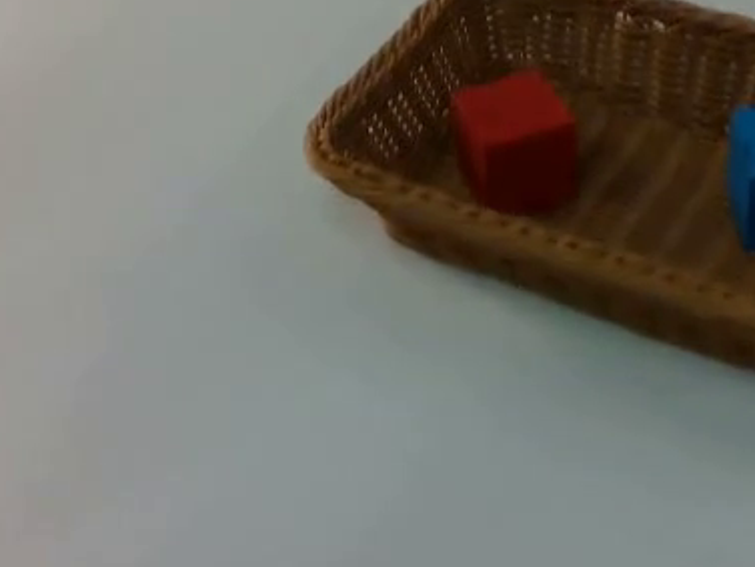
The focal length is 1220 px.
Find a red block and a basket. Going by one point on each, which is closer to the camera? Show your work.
Red block: pixel (511, 125), depth ≈ 58.5 cm
Basket: pixel (653, 71), depth ≈ 65.5 cm
Compare the depths: 58.5 < 65.5
Answer: red block
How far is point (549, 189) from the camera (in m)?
0.61
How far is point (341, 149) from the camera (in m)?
0.59
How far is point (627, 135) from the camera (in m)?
0.66
